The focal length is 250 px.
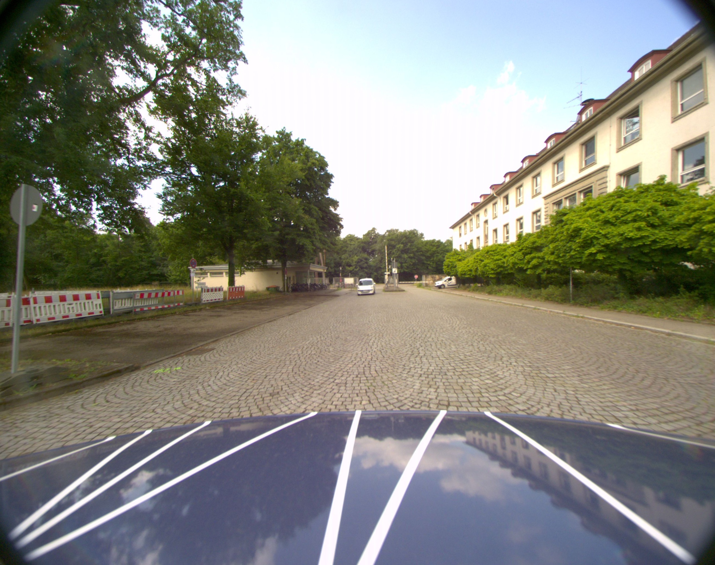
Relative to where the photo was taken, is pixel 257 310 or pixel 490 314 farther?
pixel 257 310

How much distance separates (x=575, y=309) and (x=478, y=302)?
586cm

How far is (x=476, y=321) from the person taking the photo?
9.57 metres

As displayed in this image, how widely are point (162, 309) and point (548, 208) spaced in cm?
2938

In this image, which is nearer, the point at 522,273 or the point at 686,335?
the point at 686,335

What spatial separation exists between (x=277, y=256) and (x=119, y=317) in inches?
800

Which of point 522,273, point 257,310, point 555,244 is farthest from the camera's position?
point 522,273

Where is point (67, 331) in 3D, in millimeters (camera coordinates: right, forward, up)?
(-9837, 8493, -1553)

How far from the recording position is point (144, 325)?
10.1 m

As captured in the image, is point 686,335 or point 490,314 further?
point 490,314

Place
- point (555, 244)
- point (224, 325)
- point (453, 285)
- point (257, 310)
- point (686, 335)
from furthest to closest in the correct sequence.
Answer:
point (453, 285)
point (257, 310)
point (555, 244)
point (224, 325)
point (686, 335)

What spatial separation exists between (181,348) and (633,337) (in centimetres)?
1249

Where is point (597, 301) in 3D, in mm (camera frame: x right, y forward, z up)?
(10898, 11450, -734)

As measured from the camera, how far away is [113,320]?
10751mm

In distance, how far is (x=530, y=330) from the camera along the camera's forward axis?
7865mm

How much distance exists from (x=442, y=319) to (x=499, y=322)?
6.66ft

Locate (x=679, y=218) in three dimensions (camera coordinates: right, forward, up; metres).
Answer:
(11.09, 8.70, 2.30)

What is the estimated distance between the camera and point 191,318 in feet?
39.1

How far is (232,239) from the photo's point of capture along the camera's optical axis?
61.3 ft

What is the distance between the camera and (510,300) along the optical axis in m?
17.0

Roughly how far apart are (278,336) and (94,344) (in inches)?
199

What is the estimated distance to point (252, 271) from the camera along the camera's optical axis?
114 ft

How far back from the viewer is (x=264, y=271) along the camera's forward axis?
34.7 metres
